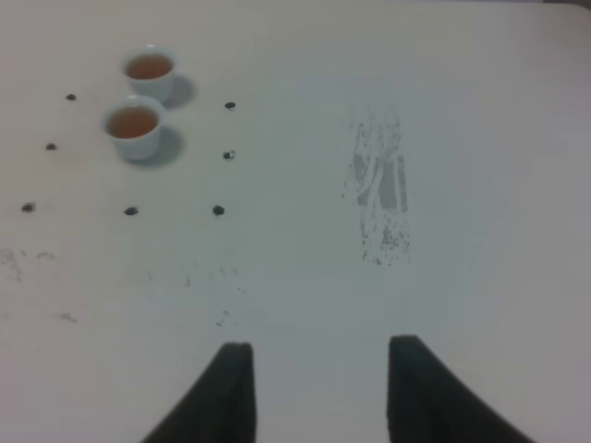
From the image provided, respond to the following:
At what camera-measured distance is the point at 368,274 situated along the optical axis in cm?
43.8

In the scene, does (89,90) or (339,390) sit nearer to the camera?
(339,390)

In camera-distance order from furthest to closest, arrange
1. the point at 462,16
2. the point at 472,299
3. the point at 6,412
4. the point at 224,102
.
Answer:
1. the point at 462,16
2. the point at 224,102
3. the point at 472,299
4. the point at 6,412

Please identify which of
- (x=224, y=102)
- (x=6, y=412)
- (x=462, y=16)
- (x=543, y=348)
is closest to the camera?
(x=6, y=412)

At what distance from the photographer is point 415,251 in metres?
0.45

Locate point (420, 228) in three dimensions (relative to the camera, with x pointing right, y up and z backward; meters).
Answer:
(0.102, -0.005, -0.466)

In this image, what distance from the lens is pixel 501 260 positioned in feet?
1.47

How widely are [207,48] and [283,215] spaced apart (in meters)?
0.25

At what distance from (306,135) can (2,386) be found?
12.68 inches

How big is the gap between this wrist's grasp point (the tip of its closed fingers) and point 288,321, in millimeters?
295

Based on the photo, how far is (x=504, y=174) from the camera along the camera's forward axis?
1.656ft

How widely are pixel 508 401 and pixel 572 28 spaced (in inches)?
25.61

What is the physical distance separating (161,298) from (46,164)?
185mm

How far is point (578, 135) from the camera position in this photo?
53.7 centimetres

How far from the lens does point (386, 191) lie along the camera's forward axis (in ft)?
1.61

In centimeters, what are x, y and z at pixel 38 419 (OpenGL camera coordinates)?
(-4.0, -3.0, -8.8)

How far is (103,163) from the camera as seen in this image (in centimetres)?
51.0

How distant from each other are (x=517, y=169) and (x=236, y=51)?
317 mm

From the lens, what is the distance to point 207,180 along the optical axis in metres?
0.50

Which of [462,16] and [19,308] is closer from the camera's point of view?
[19,308]

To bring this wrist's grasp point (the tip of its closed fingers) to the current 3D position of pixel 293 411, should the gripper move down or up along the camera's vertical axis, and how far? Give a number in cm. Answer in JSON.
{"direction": "down", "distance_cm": 9.4}

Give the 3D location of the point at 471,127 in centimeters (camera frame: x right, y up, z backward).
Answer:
(16.6, 9.1, -54.2)

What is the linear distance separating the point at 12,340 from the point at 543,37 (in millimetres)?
604

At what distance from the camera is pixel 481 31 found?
64.1cm

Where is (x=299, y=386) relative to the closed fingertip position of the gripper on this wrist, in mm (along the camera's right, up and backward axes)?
(-1, -81, -261)

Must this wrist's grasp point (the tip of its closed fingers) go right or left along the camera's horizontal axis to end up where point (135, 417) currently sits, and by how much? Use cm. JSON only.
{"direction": "left", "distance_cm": 3.4}

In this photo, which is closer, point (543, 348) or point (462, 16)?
point (543, 348)
